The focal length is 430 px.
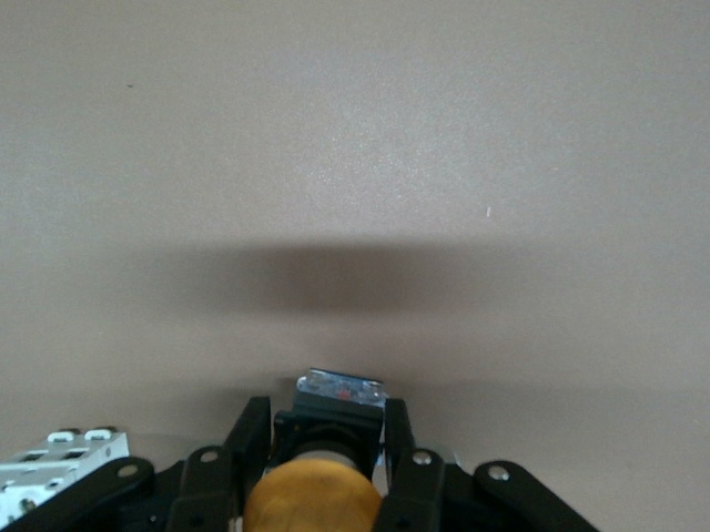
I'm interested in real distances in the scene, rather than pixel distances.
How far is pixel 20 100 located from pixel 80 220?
53 mm

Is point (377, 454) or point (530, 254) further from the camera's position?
point (530, 254)

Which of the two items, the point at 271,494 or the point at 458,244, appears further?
the point at 458,244

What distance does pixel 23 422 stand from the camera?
0.190 m

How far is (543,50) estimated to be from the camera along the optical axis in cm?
16.5

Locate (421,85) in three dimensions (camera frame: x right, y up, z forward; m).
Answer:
(0.025, 0.072, 0.168)

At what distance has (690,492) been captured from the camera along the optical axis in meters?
0.183

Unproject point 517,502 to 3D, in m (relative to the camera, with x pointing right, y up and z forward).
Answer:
(0.036, -0.054, 0.097)

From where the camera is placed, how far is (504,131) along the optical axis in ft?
0.555

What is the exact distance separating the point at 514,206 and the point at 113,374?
7.26 inches

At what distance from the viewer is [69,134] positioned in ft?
0.575

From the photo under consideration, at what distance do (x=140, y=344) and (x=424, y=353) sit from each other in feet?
0.400

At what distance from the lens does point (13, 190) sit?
17.9 centimetres

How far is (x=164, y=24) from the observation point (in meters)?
0.169

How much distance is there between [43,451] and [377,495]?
0.484 feet

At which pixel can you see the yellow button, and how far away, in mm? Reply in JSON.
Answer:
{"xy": [311, 499], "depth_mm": 106}

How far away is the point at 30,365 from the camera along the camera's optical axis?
0.187 m
